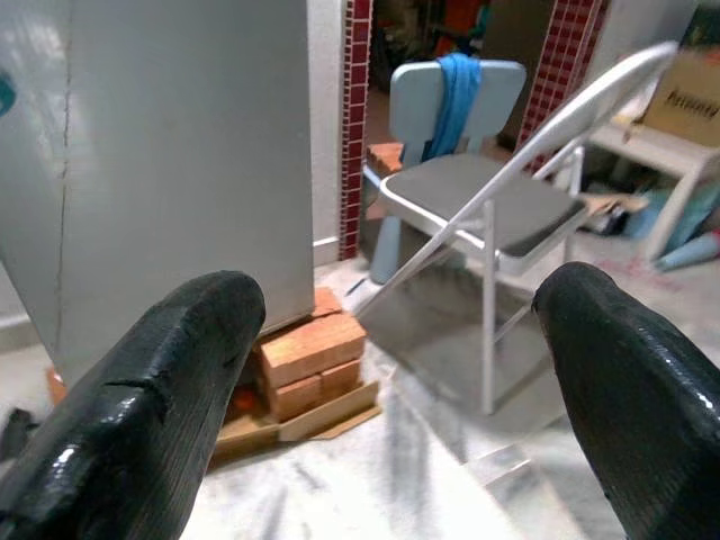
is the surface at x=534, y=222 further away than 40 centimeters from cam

Yep

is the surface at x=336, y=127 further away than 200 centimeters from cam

Nope

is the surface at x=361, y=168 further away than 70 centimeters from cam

Yep

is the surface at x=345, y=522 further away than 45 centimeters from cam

Yep

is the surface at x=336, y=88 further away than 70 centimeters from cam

Yep

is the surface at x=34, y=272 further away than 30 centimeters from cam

Yep

